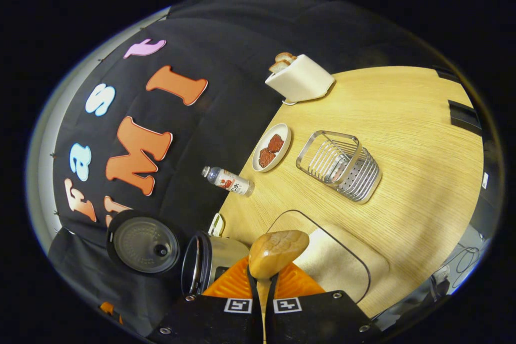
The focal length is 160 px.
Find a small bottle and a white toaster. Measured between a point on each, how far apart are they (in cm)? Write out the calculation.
Small bottle: at (228, 181), depth ≈ 54.0 cm
White toaster: at (299, 78), depth ≈ 36.9 cm
Gap in the image plane ≈ 41.3 cm
Depth gap = 54.0 − 36.9 = 17.1 cm
Total distance = √(gap in the image plane² + depth gap²) = √(41.3² + 17.1²) = 44.7 cm
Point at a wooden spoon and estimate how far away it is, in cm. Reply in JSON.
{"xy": [278, 252], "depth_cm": 9.0}
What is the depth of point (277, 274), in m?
0.100
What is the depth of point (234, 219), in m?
0.648
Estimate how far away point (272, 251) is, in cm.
9.1
